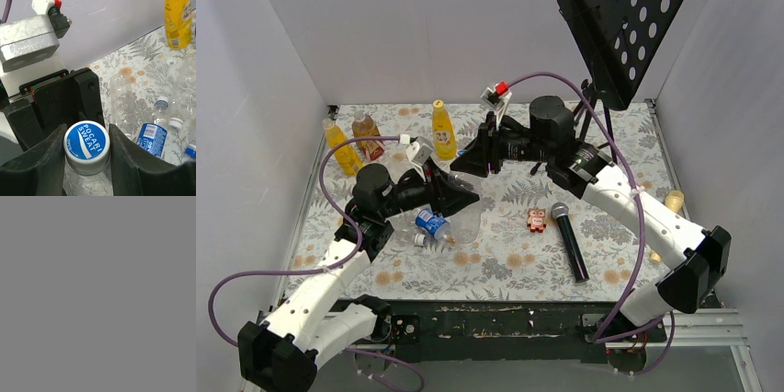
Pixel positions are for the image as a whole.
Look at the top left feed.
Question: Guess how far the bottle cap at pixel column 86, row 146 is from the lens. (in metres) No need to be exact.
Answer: Approximately 0.11 metres

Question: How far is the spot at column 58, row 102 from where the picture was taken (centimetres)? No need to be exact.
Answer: Approximately 18 centimetres

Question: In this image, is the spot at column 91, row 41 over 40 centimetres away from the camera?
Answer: Yes

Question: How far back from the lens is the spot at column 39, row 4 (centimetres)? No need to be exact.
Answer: Approximately 15 centimetres

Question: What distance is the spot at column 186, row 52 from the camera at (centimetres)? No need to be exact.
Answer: Approximately 58 centimetres

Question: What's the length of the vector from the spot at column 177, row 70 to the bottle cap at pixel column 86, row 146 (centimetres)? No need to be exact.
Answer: Approximately 52 centimetres

